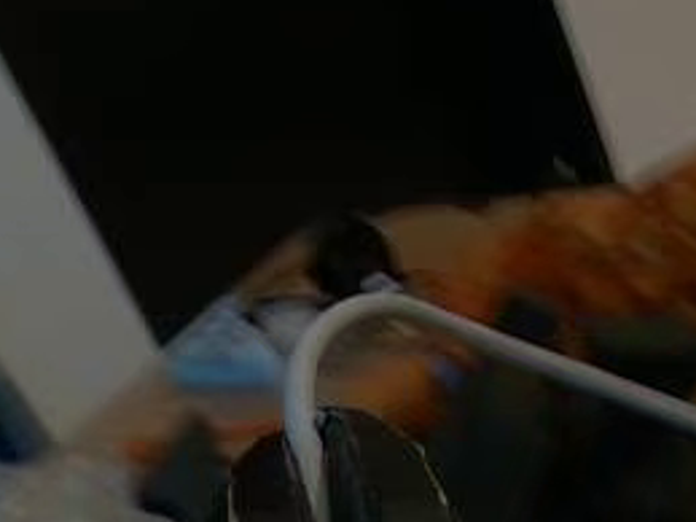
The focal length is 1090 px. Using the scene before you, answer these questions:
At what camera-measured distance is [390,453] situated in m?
0.091

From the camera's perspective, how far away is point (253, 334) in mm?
554

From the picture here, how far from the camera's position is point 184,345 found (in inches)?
23.03

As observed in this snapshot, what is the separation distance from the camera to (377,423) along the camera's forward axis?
9.7 cm

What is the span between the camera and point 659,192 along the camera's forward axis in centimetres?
38.0

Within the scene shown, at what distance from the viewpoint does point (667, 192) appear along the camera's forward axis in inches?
14.86
